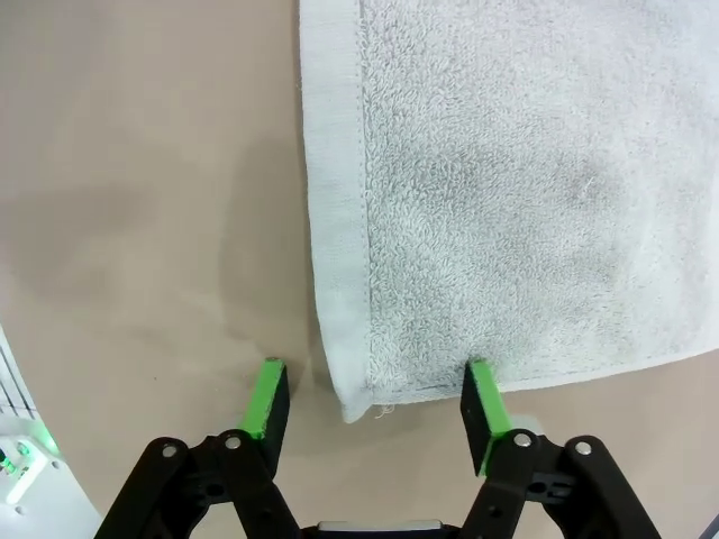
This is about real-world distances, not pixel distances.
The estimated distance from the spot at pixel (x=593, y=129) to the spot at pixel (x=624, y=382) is 12.0 cm.
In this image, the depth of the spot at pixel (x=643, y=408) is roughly 17.2 cm.
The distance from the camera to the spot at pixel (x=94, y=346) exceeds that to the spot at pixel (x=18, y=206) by 2.4 cm.
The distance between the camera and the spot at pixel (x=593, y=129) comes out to 11.9 cm.
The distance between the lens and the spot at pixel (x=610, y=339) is 15.2 cm.
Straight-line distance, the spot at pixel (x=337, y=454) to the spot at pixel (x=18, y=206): 17.1 cm.
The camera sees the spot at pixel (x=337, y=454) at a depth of 16.6 cm.
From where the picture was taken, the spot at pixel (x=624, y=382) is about 16.3 cm away.
